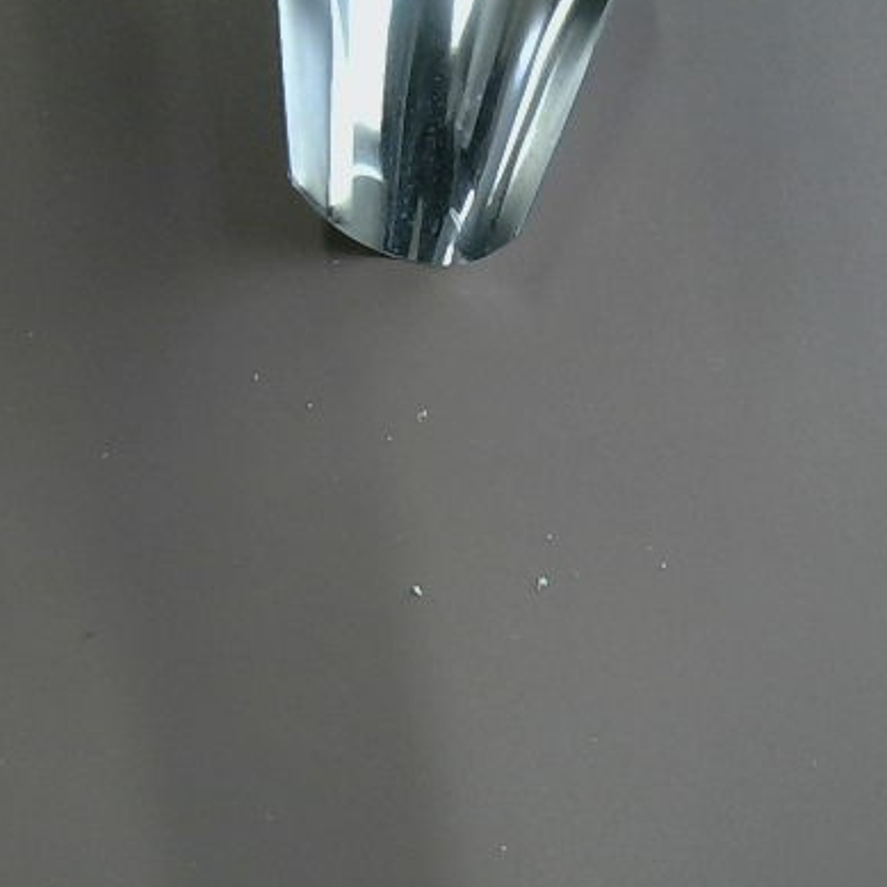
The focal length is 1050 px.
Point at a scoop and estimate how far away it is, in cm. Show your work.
Pixel: (443, 80)
Endpoints: (283, 98), (575, 98)
Span in the image = 575 - 283 = 292 px
True span ≈ 8.1 cm
Distance from the camera = focal length · true span / span in the image = 1050 · 8.1 / 292 = 29.1 cm
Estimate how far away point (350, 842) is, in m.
0.341
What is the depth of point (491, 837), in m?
0.339
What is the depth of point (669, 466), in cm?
32.6
